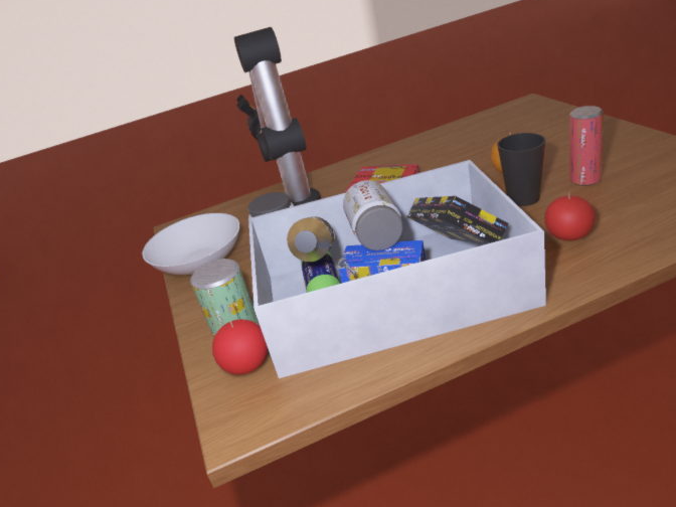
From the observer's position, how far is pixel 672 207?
3.030 feet

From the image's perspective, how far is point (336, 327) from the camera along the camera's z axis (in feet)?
2.46

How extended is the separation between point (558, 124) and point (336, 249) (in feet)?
2.14

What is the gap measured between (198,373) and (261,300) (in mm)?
155

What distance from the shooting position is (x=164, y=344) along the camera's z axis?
2.04m

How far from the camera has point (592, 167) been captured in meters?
1.01

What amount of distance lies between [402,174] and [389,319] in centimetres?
46.1

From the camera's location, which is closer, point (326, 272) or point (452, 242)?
point (326, 272)

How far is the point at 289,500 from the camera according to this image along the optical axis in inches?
55.07

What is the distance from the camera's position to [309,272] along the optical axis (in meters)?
0.89

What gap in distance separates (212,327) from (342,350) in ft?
0.69

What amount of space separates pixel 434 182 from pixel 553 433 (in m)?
0.81

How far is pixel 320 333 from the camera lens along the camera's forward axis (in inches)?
29.51

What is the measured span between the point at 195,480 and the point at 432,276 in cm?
108.3

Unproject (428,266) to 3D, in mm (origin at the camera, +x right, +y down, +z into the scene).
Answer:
(114, 16, 725)

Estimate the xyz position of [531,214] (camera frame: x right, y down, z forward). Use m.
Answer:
(0.336, -0.067, 0.993)

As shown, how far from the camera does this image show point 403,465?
1417mm

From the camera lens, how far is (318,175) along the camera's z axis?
133.0 centimetres

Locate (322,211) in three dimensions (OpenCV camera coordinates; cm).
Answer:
(-2.6, -6.9, 94.7)

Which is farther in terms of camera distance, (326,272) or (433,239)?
(433,239)
